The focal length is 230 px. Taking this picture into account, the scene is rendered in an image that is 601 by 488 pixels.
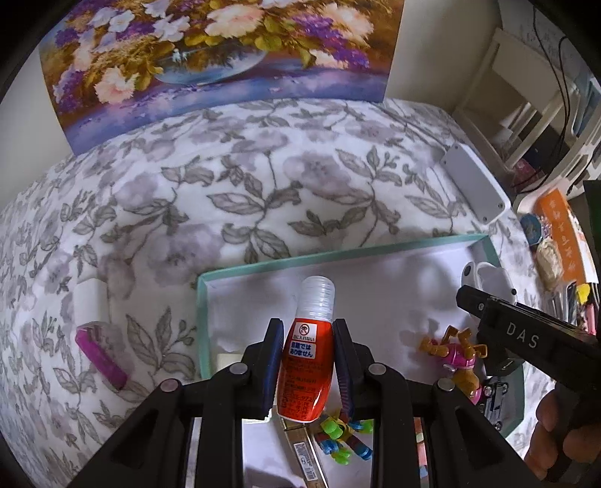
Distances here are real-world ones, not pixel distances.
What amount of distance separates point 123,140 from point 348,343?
0.413 m

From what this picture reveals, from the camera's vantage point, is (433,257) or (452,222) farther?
(452,222)

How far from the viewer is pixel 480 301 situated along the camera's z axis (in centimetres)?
12.8

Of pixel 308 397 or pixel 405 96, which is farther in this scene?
pixel 405 96

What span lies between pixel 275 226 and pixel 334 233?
0.177ft

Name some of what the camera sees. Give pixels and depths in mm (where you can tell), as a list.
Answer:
- colourful block toy (342,439): 124 mm
- white block (88,298)
- watch (488,280): 152 mm
- small red bottle (306,370): 92 mm
- teal-rimmed white tray (338,256): 176 mm

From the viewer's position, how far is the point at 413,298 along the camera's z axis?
19.1 cm

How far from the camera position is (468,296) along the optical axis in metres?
0.143

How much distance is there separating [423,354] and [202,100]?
42.7 centimetres

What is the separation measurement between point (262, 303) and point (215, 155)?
182mm

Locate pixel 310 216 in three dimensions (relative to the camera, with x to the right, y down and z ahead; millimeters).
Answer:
(6, -45, 213)

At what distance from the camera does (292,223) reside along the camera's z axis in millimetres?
208

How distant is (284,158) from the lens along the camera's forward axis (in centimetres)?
23.8

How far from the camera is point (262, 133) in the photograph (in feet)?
0.821

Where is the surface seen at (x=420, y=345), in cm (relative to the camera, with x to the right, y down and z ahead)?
(10.1, 7.1, 17.5)

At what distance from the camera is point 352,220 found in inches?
8.52

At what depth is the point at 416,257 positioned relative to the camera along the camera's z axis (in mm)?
205
